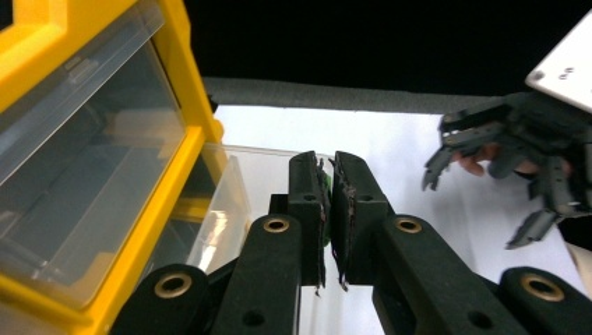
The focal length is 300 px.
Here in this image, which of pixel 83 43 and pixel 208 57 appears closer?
pixel 83 43

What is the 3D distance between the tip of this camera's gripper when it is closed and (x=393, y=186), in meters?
0.33

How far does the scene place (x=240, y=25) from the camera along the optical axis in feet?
4.26

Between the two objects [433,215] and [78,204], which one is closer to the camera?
[78,204]

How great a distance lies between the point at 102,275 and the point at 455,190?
0.41 m

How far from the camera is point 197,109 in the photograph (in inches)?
7.52

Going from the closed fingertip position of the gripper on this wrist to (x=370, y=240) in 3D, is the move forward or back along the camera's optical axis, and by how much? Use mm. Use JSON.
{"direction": "back", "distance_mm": 34}

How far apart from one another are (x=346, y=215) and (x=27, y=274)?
106 mm

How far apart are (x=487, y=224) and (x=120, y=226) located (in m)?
0.40

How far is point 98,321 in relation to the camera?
123 millimetres

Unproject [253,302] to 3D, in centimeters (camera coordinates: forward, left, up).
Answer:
(5.1, 0.7, -2.3)

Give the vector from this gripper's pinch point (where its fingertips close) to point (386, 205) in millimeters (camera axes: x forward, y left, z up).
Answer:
(-36, -12, -3)

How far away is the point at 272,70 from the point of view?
1451 mm

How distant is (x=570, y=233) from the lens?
45.1 centimetres

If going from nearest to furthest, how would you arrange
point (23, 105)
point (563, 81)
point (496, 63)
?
point (23, 105), point (563, 81), point (496, 63)

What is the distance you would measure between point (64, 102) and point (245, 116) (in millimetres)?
446

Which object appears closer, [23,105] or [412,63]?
[23,105]

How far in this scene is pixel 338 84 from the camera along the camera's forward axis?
1449 millimetres

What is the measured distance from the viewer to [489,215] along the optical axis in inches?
15.01

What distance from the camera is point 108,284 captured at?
0.13 meters

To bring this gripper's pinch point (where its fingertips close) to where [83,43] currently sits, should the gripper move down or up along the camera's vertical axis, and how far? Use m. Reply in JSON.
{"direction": "up", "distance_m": 0.049}

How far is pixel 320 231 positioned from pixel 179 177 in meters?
0.12

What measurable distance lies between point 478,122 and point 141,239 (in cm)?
29.4

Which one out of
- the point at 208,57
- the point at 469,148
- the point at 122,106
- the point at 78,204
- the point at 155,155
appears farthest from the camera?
the point at 208,57

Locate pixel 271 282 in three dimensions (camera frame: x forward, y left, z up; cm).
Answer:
(5.6, 0.4, -2.1)

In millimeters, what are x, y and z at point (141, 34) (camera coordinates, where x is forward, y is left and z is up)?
(133, 68, 59)

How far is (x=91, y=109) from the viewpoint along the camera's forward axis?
0.12 metres
